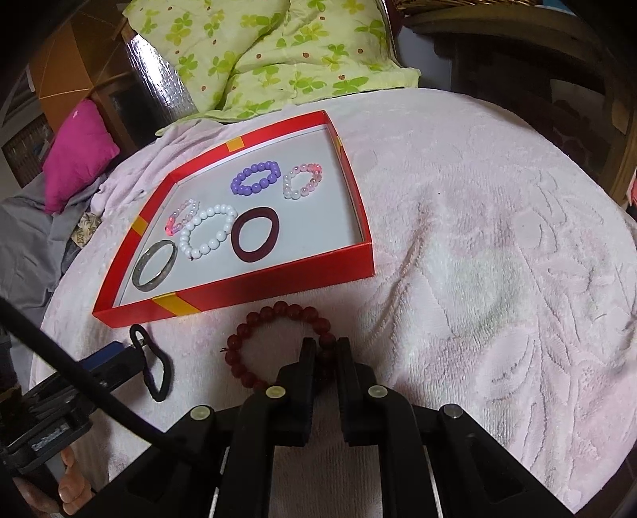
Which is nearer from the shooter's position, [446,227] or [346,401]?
[346,401]

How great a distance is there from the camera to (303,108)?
0.43 metres

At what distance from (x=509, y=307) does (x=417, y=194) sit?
120mm

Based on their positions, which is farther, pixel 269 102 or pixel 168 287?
pixel 269 102

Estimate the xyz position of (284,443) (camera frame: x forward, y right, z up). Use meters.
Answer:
(0.065, -0.012, -0.052)

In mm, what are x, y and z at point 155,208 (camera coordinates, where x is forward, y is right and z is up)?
(278, -238, 103)

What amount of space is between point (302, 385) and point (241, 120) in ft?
2.19

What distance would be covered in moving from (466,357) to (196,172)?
402mm

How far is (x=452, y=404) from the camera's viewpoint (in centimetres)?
6.7

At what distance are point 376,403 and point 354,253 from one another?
0.08 metres

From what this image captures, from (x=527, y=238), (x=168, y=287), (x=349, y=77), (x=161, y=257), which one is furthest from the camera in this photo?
(x=349, y=77)

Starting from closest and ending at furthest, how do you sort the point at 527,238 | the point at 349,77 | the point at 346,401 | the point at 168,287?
the point at 346,401, the point at 527,238, the point at 168,287, the point at 349,77

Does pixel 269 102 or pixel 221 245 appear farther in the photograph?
pixel 269 102

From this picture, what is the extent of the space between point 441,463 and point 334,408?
0.209 feet

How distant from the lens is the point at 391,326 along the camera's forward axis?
0.12 m

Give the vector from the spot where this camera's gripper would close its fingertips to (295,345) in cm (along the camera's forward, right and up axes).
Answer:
(0.2, -1.6, 0.1)

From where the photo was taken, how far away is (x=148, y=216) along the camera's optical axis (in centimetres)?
26.3

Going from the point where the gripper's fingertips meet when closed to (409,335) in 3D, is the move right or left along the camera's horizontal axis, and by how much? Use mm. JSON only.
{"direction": "right", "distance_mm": 40}

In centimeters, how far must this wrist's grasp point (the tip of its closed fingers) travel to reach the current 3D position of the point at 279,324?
3.1

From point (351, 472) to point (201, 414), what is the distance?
2.89 inches

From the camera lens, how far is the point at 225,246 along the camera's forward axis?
7.53 inches

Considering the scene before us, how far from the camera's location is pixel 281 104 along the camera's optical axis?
0.49 metres

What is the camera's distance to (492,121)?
0.26 meters

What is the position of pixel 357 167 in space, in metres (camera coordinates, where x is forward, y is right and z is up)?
(0.224, 0.034, 0.114)

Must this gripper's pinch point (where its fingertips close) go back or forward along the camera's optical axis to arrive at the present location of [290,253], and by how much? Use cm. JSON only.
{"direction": "forward", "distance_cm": 3.9}

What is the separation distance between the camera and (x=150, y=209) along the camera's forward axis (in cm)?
26.9

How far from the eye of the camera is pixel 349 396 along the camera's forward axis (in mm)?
76
